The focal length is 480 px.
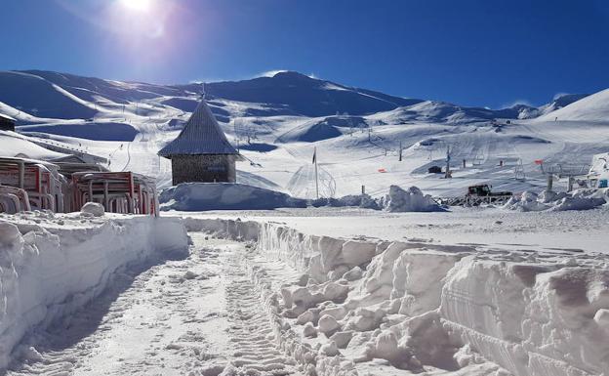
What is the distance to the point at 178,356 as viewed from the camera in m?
3.88

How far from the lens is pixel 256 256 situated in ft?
32.8

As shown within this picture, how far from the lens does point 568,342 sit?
7.62 feet

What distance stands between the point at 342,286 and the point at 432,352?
1.62 metres

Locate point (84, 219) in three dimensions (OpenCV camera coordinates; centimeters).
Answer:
(-310, 44, 674)

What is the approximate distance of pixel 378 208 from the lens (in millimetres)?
25953

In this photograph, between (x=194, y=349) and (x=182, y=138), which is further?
(x=182, y=138)

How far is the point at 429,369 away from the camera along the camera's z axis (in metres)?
2.95

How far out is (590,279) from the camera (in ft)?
7.86

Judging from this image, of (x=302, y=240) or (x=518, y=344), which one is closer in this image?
(x=518, y=344)

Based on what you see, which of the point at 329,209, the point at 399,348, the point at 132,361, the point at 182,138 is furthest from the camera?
the point at 182,138

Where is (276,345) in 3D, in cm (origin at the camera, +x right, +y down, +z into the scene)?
(-24, 135, 410)

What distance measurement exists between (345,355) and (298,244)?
428cm

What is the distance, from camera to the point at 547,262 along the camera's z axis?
352 centimetres

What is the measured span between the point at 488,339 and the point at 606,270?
762 millimetres

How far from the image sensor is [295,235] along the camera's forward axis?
26.5 ft

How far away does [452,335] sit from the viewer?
3117 millimetres

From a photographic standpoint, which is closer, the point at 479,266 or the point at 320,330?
the point at 479,266

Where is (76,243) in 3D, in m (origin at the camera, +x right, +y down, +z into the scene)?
(-2.57, 0.63, 5.40)

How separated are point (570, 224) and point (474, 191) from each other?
26.8 metres

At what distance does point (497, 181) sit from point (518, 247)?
41.9 m

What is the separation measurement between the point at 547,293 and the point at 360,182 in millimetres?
51577

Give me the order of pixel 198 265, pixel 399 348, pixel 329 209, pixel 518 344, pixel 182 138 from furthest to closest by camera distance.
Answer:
pixel 182 138 > pixel 329 209 > pixel 198 265 > pixel 399 348 > pixel 518 344
